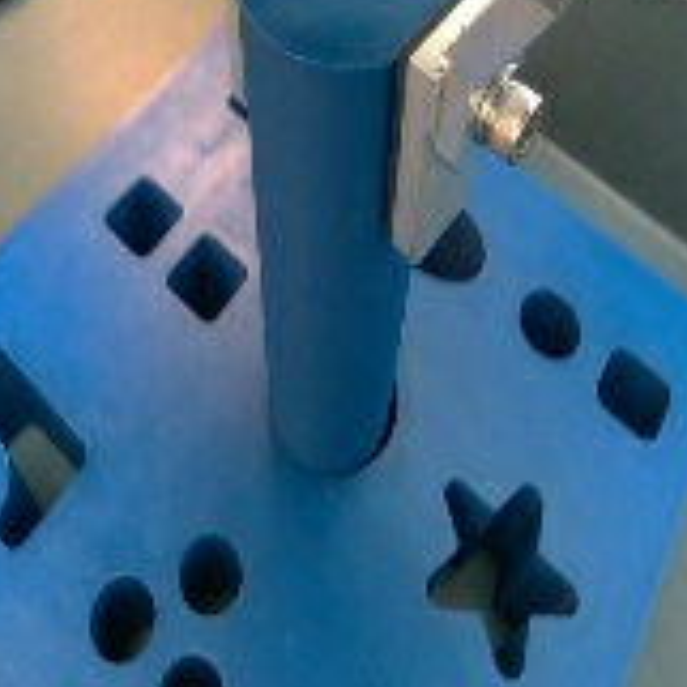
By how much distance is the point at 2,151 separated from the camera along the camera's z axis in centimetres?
31.6

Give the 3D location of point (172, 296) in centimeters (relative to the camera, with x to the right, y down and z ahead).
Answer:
(-6.1, -1.3, 23.6)

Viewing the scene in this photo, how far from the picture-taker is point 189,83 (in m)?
0.28

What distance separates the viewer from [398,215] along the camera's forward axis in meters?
0.13

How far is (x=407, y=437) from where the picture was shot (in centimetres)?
22.5

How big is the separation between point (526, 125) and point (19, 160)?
282 millimetres

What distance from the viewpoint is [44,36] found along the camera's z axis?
13.76 inches

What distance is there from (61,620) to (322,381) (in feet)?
0.31

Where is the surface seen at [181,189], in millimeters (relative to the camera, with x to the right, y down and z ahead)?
(-63, -45, 254)

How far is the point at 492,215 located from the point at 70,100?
22.0 cm

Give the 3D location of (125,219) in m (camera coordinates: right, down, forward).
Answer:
(-0.086, -0.037, 0.258)

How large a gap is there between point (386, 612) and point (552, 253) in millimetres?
124

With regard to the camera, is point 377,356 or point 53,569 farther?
point 53,569

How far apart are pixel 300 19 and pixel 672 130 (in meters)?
0.25

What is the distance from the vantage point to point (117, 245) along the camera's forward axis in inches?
9.52

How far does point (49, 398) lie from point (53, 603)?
5.1 cm

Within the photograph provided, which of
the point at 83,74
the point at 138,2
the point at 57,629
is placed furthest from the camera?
the point at 138,2

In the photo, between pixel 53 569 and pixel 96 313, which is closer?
pixel 53 569

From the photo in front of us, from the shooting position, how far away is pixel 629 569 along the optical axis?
0.710ft

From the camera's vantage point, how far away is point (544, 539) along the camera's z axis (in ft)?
0.71

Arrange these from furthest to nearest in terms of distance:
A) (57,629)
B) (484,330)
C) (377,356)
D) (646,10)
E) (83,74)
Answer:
(83,74), (646,10), (484,330), (57,629), (377,356)

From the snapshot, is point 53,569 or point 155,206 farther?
point 155,206

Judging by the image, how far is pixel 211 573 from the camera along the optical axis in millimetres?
222
